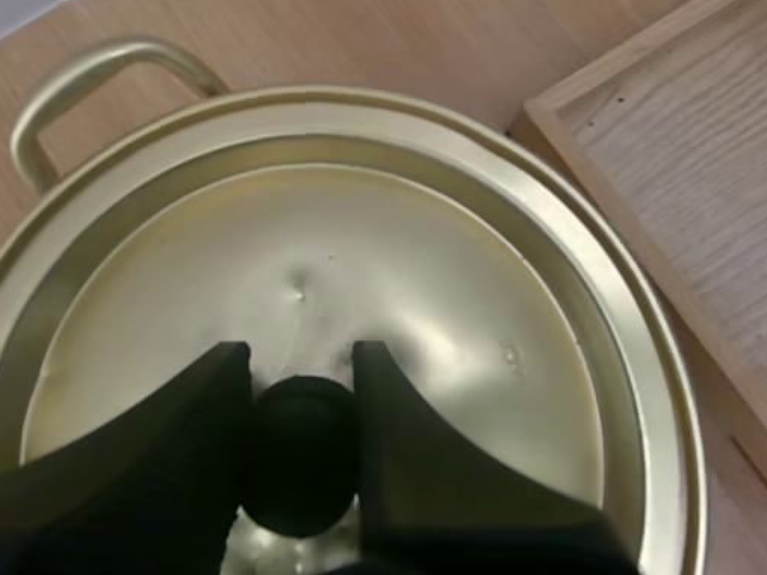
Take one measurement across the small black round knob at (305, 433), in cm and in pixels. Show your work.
True size ≈ 2.9 cm
Edge pixels: (293, 536), (313, 375)
Size in pixels = √((313 - 293)² + (536 - 375)²) = 162 px
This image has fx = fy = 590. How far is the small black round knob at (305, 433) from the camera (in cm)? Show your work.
Depth = focal length · true size / size in pixels = 590 · 2.9 / 162 = 10.6 cm
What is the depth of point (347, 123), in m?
0.14
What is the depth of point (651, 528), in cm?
12.6
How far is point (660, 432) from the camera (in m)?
0.13
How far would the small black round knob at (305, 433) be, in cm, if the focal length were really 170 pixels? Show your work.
Depth = focal length · true size / size in pixels = 170 · 2.9 / 162 = 3.0 cm
